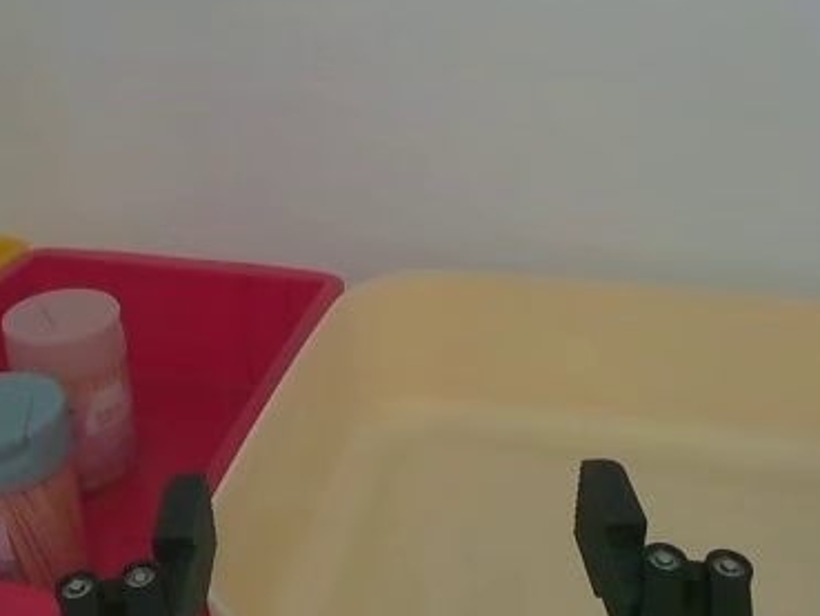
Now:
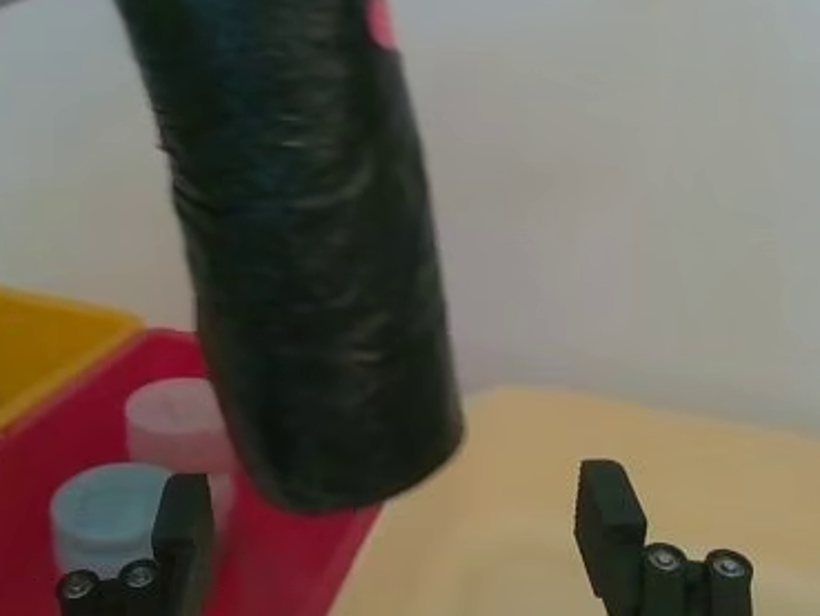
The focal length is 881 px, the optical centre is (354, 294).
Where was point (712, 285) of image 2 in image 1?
[604, 159]
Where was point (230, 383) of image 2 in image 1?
moved
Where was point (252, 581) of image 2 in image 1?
[155, 490]
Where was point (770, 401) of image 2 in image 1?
[668, 271]
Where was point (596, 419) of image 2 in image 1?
[494, 296]
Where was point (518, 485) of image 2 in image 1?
[422, 372]
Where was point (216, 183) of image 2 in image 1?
moved
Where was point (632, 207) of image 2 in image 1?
[519, 85]
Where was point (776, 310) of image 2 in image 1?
[668, 178]
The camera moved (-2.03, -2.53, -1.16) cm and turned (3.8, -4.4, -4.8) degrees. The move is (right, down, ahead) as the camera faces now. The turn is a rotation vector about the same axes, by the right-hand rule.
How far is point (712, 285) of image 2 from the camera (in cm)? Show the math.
Match in image 1: (604, 159)
Lens distortion: small
Without the rotation = (604, 159) rotated by (-3.8, 4.4, 4.8) degrees = (685, 240)
Disparity in y = 240 - 285 = -45 px
Pixels from centre = 240 - 294 = -54 px
Depth = (focal length × move down - pixels from centre × move ahead) / disparity = (881 × (-2.53) - (-54) × (-1.16)) / (-45) = (-2228.93 - 62.64) / (-45) = -2291.57 / (-45) = 50.9 cm
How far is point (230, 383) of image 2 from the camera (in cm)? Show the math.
Match in image 1: it moved, so can't triangulate
Depth by eye ≈ 17.6 cm
